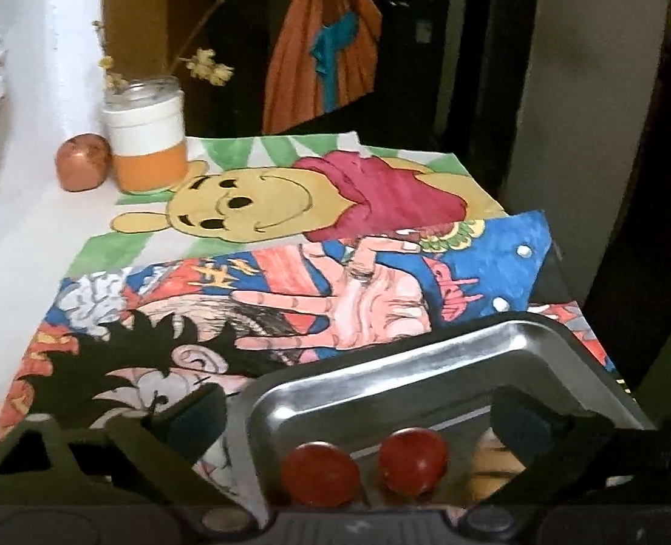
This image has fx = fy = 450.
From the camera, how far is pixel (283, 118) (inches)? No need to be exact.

Looks like 34 in.

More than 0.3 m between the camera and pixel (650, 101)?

Yes

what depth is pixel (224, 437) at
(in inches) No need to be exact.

It's about 8 in away.

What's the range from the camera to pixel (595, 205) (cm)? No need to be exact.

Looks like 101 cm.

